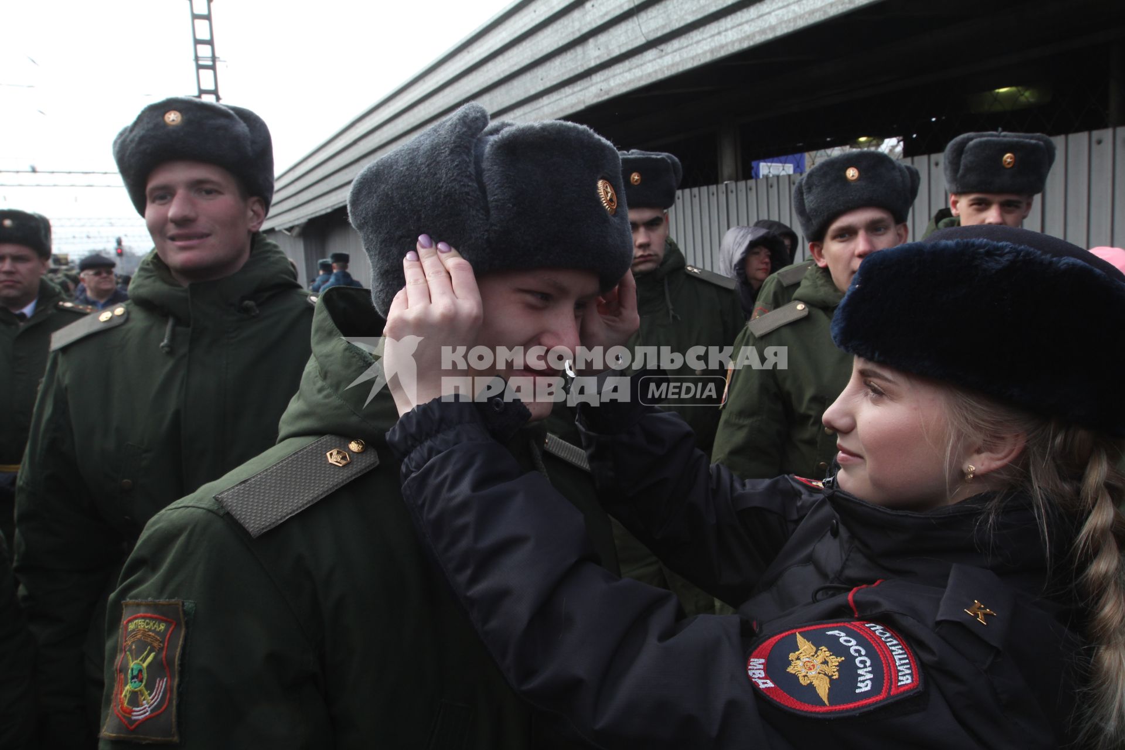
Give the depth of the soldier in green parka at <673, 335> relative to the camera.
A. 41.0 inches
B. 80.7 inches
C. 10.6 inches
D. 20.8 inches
B. 80.7 inches
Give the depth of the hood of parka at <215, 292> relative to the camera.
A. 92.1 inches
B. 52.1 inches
B. 52.1 inches
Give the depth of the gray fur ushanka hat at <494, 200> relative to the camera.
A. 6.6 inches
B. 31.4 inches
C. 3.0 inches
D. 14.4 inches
B. 31.4 inches
